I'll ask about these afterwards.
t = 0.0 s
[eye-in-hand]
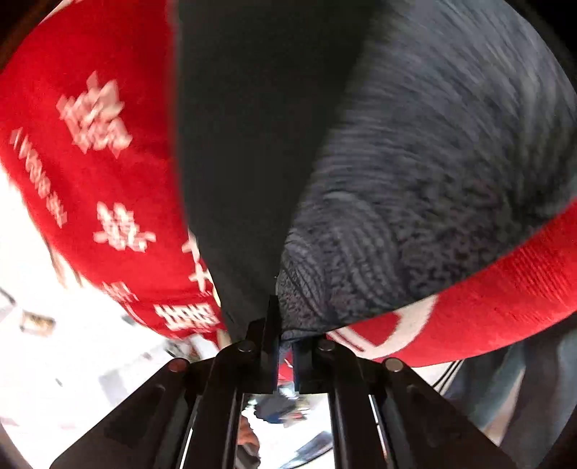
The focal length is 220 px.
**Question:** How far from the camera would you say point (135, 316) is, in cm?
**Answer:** Approximately 103.5 centimetres.

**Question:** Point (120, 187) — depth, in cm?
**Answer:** Approximately 40.9 centimetres.

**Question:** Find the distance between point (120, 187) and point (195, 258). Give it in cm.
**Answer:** Approximately 39.5 centimetres.

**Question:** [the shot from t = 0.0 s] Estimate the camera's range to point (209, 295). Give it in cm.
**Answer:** Approximately 103.0 centimetres.

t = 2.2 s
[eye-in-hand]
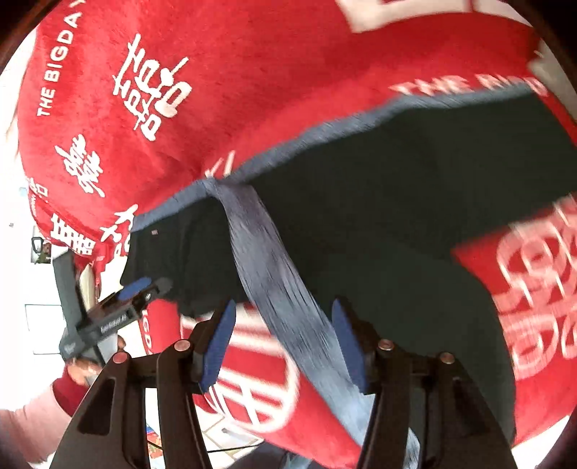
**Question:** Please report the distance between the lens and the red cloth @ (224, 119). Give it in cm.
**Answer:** Approximately 29.3 centimetres.

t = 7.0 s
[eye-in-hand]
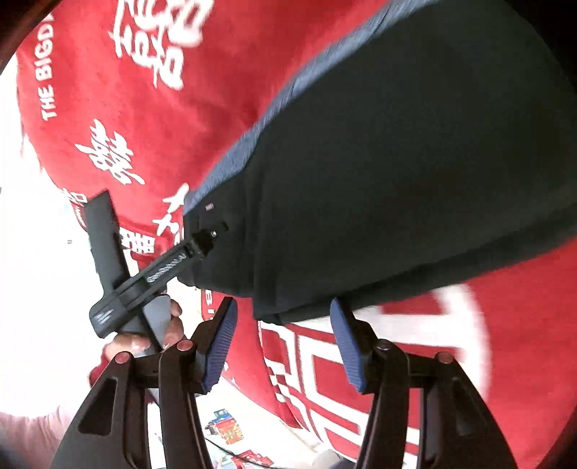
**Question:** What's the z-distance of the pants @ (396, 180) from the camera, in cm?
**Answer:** Approximately 10.6 centimetres.

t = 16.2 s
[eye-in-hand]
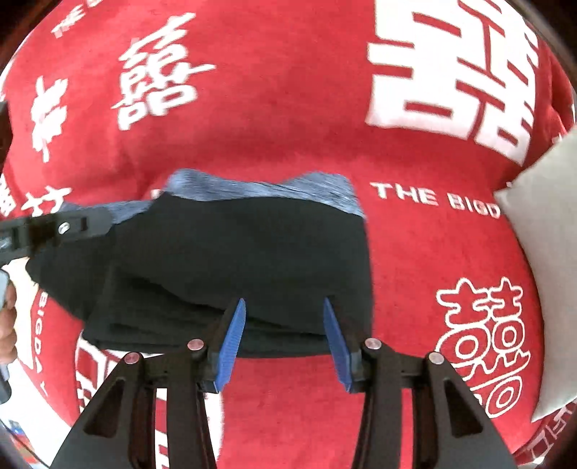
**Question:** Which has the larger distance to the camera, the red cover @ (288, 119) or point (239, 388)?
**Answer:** The red cover @ (288, 119).

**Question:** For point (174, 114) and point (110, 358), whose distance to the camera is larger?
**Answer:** Point (174, 114).

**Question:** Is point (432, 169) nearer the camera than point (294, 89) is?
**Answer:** No.

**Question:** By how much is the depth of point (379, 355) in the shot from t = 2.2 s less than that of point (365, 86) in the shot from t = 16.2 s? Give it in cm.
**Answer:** 12.7 centimetres.

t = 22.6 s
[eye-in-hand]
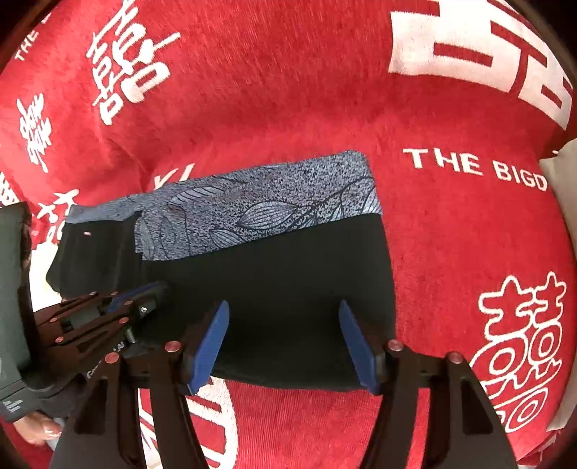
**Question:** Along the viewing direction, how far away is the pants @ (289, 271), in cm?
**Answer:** Approximately 14.4 centimetres.

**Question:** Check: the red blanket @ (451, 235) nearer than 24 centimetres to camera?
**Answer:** Yes.

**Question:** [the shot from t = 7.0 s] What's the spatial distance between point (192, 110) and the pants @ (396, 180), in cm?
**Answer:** Approximately 31.9 centimetres.

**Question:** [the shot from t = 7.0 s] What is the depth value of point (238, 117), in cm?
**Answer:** Approximately 31.3 centimetres.

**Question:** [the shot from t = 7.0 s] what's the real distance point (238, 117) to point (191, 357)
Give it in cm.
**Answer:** Approximately 34.8 centimetres.

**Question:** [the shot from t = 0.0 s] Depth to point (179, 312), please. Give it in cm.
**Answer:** Approximately 115.9 centimetres.

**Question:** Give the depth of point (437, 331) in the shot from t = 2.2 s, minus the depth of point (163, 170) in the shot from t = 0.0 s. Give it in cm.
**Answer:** -30.3 centimetres.

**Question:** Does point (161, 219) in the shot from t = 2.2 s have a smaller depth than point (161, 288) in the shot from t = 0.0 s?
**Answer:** Yes.

